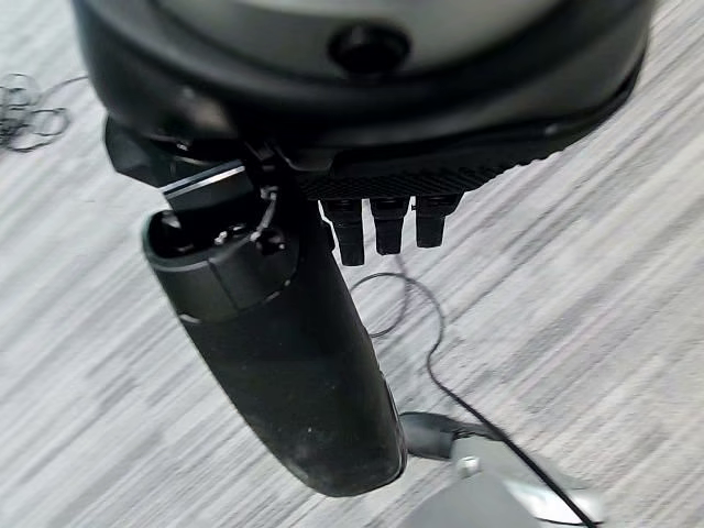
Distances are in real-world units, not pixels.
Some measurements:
* **distance from the spot at pixel [23, 98] to the spot at pixel [459, 260]:** 1.401 meters
* **lens-to-spot at pixel [459, 260] distance:** 0.676 meters
* **the spot at pixel [681, 91] z-depth:** 0.672 meters
* **straight-line distance the spot at pixel [681, 91] to the spot at pixel [585, 312]:** 0.515 meters
* **lens-to-spot at pixel [468, 53] distance:** 0.044 meters
* **the spot at pixel [23, 98] depth:** 1.032 meters
* **the spot at pixel [28, 355] distance from viewpoint:** 0.834 meters
